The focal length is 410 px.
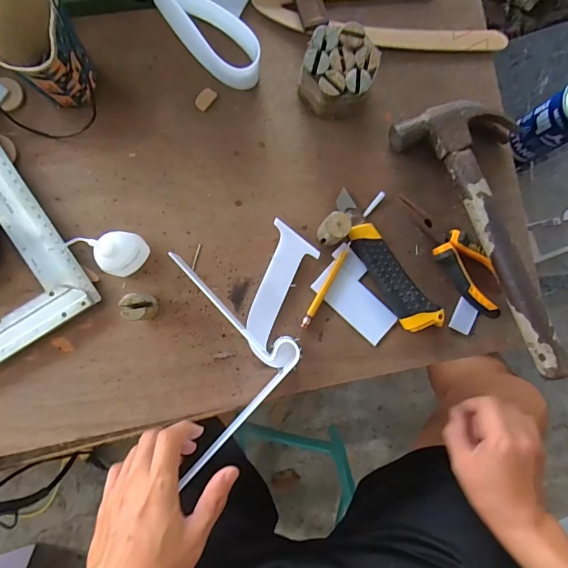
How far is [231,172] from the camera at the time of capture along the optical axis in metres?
0.425

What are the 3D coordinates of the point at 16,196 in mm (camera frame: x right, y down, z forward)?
(-258, -84, 393)

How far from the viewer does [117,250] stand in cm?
34.4

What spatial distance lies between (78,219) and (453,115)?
0.394 m

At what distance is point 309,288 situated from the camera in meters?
0.424

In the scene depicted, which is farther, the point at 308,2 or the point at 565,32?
the point at 565,32

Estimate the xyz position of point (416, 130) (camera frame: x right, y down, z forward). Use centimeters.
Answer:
(13.5, -15.7, 41.5)

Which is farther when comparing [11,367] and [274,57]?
[274,57]

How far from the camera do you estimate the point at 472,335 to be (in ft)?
1.430

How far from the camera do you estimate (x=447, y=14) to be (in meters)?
0.451

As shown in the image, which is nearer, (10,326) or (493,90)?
(10,326)

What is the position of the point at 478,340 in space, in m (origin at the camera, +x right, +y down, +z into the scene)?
(0.208, 0.060, 0.436)

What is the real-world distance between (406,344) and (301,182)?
20.3cm

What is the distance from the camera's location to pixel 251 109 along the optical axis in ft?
1.422

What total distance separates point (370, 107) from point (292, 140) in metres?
0.091

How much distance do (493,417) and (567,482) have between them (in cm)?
112.8

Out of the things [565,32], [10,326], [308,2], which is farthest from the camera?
[565,32]

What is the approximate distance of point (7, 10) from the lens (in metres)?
0.340

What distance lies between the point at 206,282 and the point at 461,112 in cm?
31.4

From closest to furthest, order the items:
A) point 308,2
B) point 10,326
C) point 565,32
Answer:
point 10,326, point 308,2, point 565,32

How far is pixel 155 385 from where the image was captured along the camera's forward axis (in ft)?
1.342

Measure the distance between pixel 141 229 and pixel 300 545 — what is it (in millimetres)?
415

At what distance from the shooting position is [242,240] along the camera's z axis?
423mm
